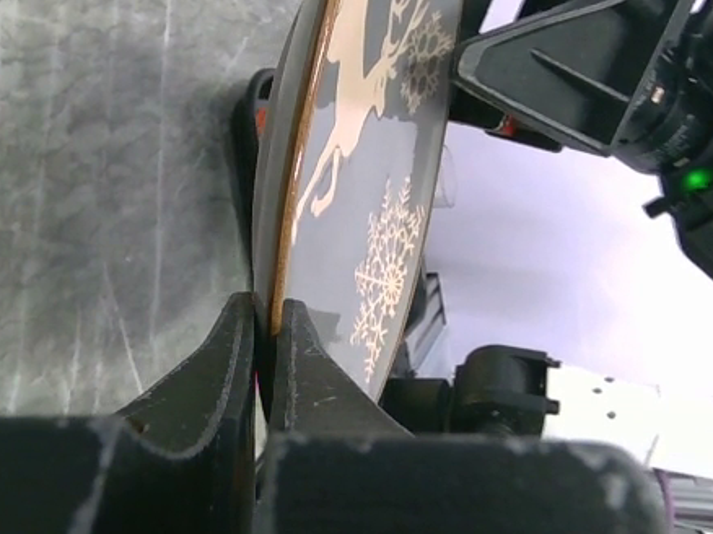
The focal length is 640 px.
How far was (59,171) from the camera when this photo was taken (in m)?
0.263

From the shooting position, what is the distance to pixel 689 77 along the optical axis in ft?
1.080

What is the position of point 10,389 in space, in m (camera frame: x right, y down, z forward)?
(-0.132, 0.047, 0.235)

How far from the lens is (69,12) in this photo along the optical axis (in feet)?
0.898

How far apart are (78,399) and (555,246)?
64.1 centimetres

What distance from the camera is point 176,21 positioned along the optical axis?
13.81 inches

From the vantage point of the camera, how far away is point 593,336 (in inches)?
31.96

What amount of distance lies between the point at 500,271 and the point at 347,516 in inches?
31.89

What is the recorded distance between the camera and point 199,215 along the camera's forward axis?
359 millimetres

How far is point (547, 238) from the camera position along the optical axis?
792mm

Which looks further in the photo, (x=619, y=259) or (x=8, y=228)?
(x=619, y=259)

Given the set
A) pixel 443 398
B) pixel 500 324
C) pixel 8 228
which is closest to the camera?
pixel 8 228

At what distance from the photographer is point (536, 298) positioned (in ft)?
2.687

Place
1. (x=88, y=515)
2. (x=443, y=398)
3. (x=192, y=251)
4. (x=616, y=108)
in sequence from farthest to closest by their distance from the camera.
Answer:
1. (x=443, y=398)
2. (x=192, y=251)
3. (x=616, y=108)
4. (x=88, y=515)

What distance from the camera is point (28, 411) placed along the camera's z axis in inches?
9.54

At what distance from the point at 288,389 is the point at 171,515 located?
0.132 feet

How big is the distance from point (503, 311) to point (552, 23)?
0.620 metres

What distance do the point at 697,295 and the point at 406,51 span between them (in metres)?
0.668

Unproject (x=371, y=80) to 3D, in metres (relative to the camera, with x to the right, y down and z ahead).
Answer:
(0.005, -0.058, 0.198)

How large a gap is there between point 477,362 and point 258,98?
0.288 m

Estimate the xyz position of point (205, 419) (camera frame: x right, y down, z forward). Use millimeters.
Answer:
(-18, 19, 77)

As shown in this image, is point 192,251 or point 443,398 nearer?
point 192,251

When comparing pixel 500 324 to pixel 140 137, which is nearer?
pixel 140 137
